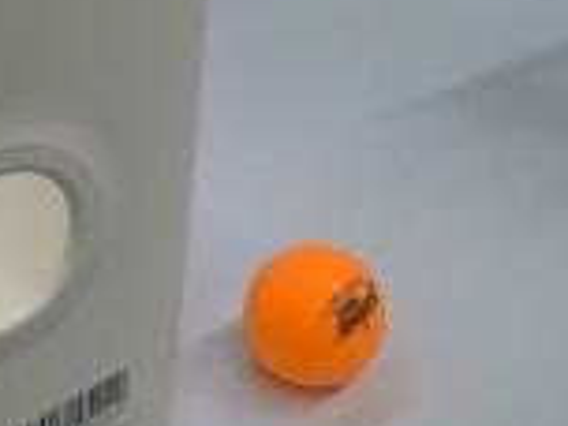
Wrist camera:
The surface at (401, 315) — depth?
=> It's 0.286 metres away.
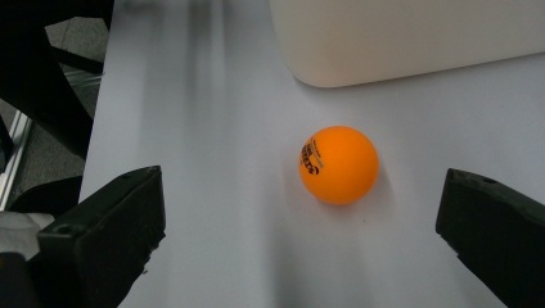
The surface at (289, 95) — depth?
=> It's 0.196 metres away.
